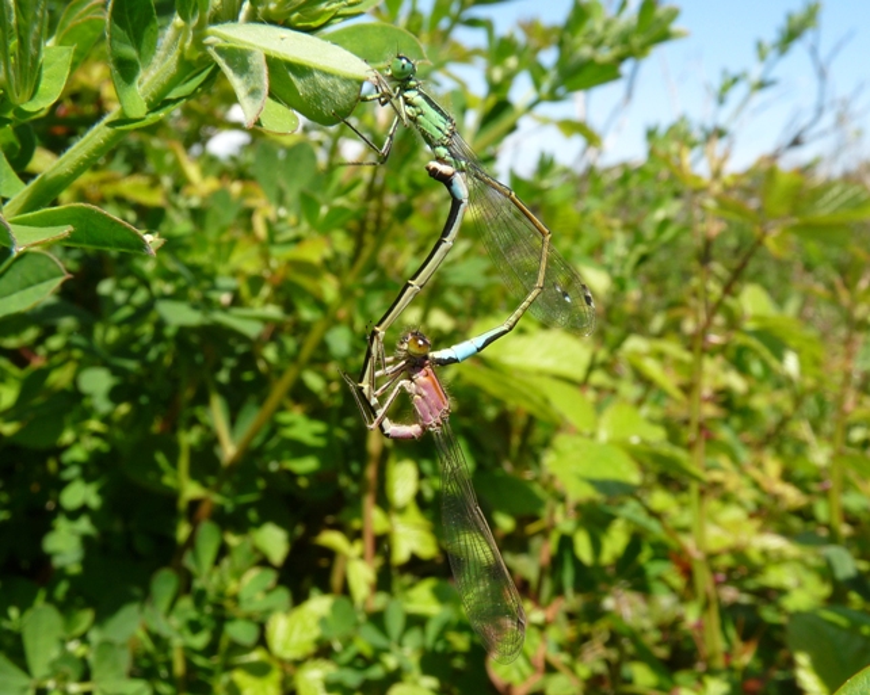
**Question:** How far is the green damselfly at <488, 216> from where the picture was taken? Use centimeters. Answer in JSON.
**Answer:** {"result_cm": 8.4}

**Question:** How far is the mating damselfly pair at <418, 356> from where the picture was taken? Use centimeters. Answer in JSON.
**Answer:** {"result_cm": 7.7}

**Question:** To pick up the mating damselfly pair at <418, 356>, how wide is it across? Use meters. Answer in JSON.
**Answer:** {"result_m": 0.016}

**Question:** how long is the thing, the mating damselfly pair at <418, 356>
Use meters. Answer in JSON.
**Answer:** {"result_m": 0.042}

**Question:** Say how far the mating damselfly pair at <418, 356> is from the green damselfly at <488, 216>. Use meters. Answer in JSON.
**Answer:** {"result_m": 0.013}

